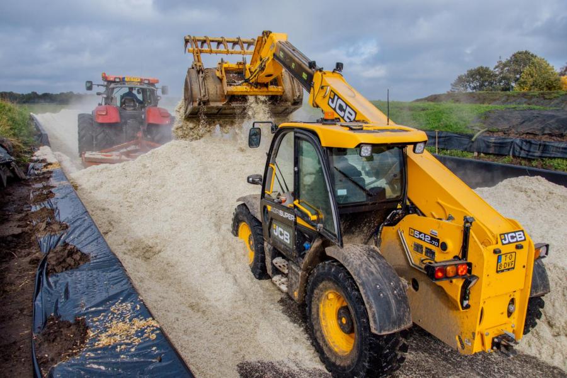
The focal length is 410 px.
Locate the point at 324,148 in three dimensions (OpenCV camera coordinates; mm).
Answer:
(325, -320, 3223)

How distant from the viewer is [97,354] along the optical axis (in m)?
2.50

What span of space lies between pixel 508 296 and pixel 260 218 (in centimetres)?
249

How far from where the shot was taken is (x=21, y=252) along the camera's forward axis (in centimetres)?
461

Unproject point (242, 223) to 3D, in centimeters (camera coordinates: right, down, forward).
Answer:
(-51, 43, 518)

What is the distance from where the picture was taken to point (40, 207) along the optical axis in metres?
6.08

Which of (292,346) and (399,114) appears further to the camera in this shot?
(399,114)

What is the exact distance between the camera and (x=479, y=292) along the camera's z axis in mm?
2721

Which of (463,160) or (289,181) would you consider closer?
(289,181)

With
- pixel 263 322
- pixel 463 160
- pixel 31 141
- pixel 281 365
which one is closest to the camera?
pixel 281 365

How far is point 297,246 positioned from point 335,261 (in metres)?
0.59

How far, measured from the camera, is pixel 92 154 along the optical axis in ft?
33.6

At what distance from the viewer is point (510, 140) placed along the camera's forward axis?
8531 millimetres

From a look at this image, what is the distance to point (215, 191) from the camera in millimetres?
6715

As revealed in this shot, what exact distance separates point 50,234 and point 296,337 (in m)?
3.11

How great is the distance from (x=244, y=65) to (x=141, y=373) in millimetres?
6475

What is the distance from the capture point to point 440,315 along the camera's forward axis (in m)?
3.01

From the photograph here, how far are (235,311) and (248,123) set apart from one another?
4.73 m

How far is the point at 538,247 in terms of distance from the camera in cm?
305

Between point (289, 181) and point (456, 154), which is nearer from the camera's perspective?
point (289, 181)

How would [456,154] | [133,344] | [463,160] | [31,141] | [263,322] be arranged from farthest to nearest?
[31,141] > [456,154] > [463,160] > [263,322] > [133,344]

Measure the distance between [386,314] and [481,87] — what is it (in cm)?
2831

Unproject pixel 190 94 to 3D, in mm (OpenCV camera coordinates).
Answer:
(-1685, -1719, 7430)
